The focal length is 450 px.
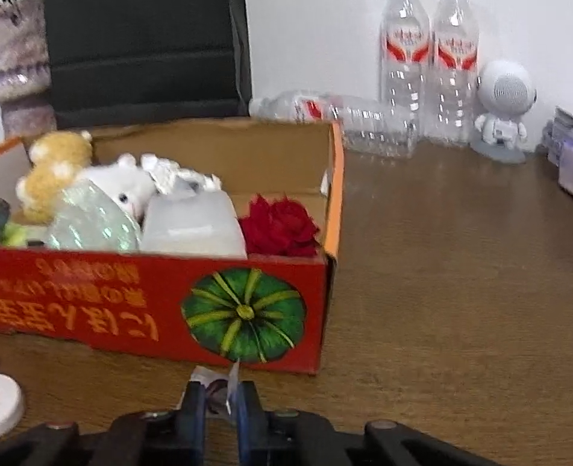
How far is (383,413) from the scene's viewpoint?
20.2cm

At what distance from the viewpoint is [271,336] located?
0.209 metres

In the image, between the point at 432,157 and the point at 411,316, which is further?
the point at 432,157

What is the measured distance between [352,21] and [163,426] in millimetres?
589

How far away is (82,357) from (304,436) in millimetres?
189

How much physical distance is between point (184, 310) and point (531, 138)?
1.981ft

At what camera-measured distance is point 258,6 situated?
0.563 meters

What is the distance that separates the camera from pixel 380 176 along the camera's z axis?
0.467m

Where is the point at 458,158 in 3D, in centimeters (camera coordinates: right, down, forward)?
(22.1, -9.8, 53.9)

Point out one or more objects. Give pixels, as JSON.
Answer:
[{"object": "small clear packet", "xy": [219, 386]}]

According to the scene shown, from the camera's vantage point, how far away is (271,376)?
223 mm

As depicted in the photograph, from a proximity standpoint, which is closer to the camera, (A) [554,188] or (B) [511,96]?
(A) [554,188]

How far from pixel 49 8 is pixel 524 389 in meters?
0.627

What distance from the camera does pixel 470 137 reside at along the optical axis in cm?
58.1

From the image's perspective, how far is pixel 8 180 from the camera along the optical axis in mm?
391

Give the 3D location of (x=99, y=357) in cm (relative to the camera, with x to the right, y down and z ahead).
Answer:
(-10.4, 6.9, 22.9)

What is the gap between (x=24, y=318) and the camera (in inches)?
8.96
